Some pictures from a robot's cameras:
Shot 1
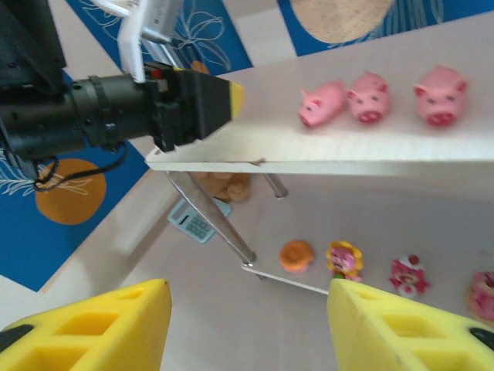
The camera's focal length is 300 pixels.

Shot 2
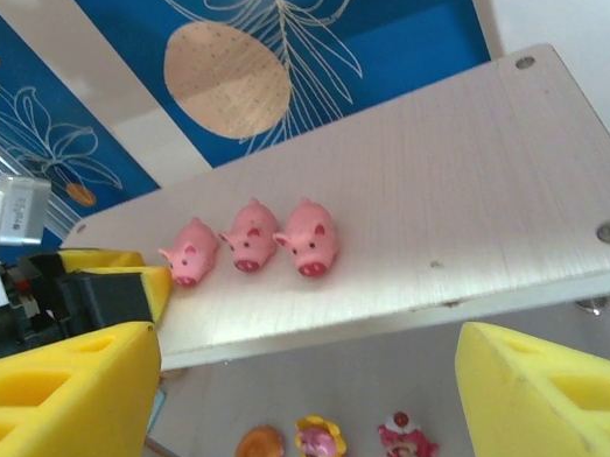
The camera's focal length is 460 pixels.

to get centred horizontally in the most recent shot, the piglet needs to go right.
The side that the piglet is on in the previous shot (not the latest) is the right.
